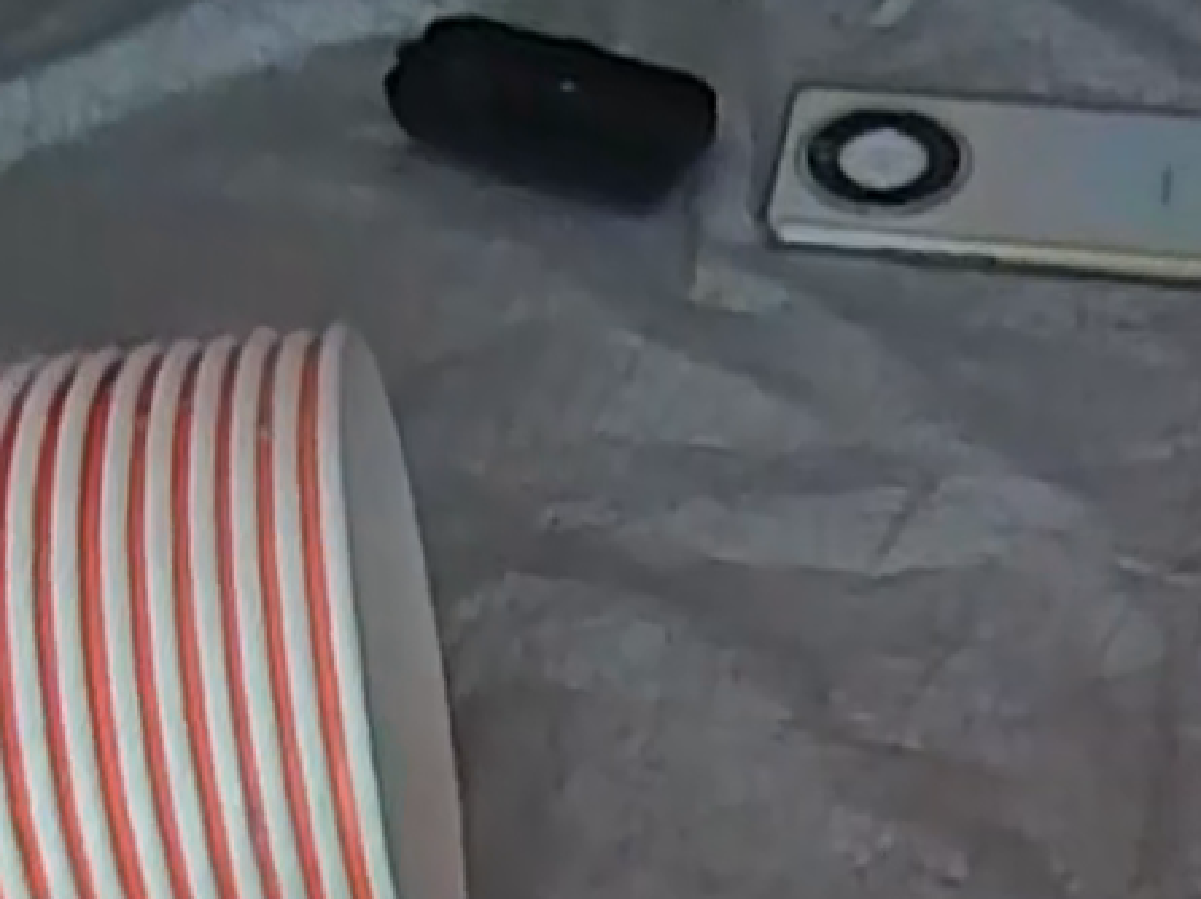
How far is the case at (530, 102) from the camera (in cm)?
66.8
